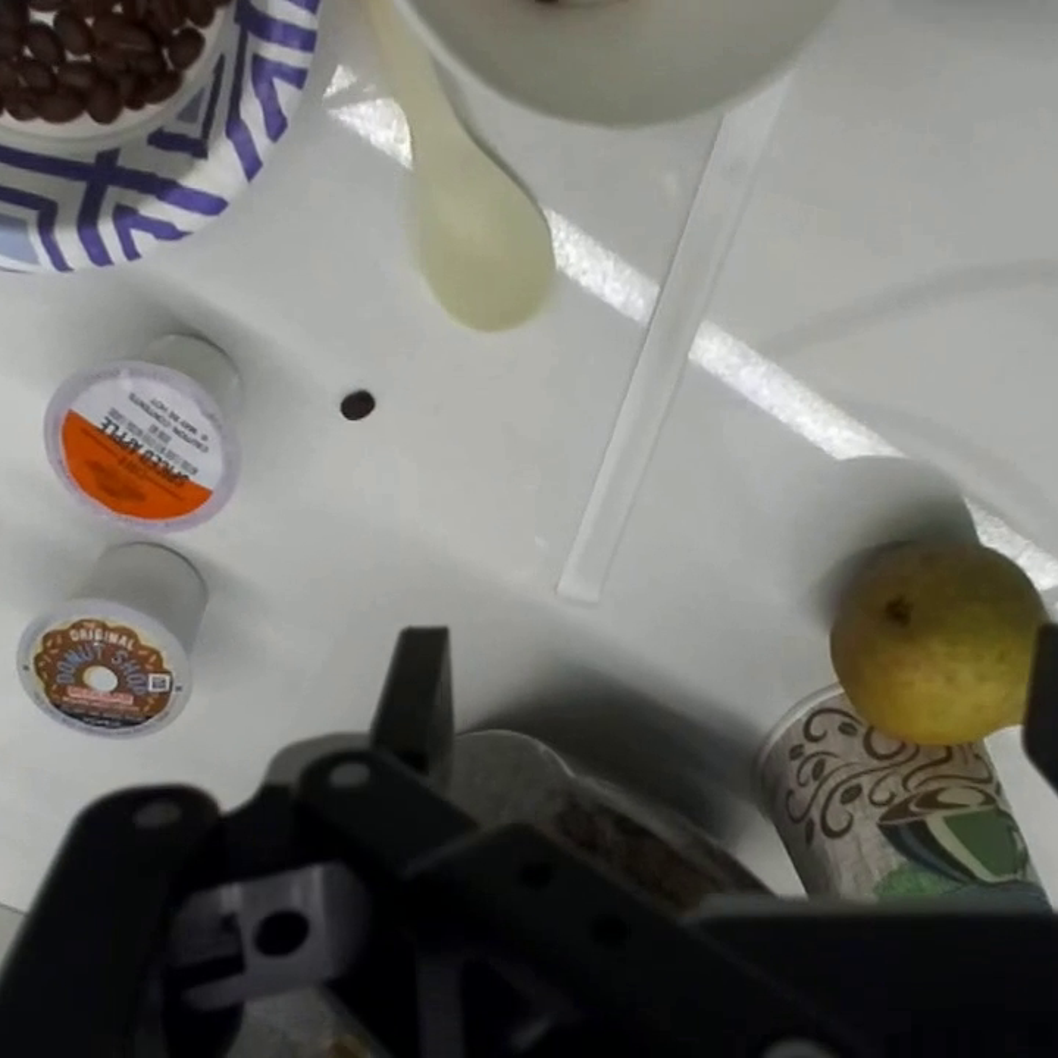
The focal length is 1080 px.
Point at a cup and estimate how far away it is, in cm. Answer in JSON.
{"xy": [883, 805], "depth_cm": 35.0}
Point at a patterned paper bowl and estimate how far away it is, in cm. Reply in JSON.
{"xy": [15, 200], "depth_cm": 27.4}
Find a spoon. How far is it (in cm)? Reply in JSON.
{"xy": [485, 247], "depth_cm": 30.8}
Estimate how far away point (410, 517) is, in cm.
35.1
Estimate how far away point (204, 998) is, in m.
0.11
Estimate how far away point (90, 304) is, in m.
0.31
